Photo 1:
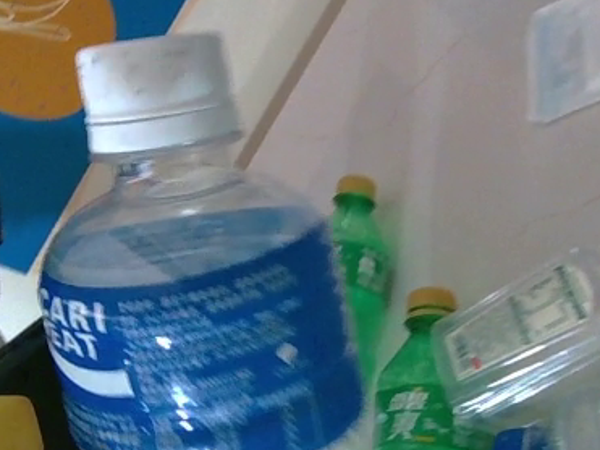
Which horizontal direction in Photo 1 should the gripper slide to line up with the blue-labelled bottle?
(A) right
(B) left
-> (B) left
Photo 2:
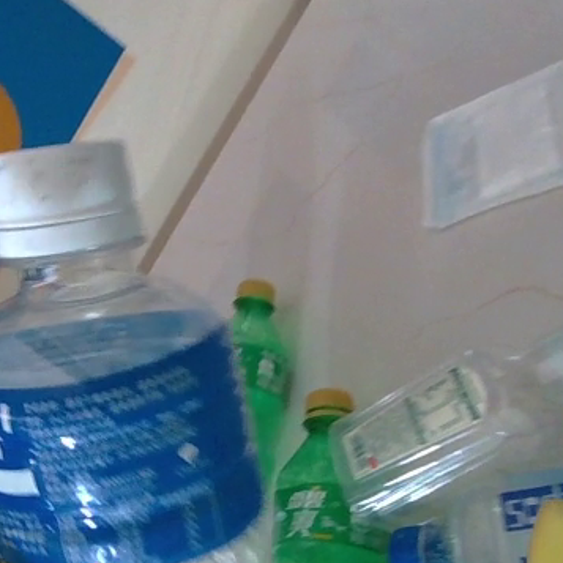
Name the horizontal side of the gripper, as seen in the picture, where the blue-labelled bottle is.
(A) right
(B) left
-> (B) left
